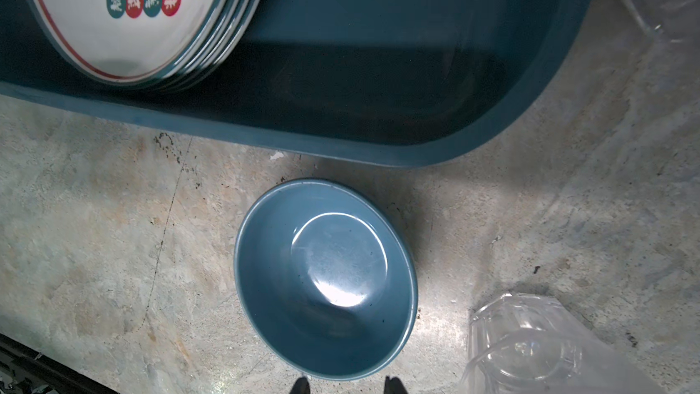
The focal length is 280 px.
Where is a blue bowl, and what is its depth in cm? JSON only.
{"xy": [324, 271], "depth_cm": 21.1}
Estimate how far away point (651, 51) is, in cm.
12.9
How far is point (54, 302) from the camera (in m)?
0.346
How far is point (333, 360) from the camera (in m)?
0.187
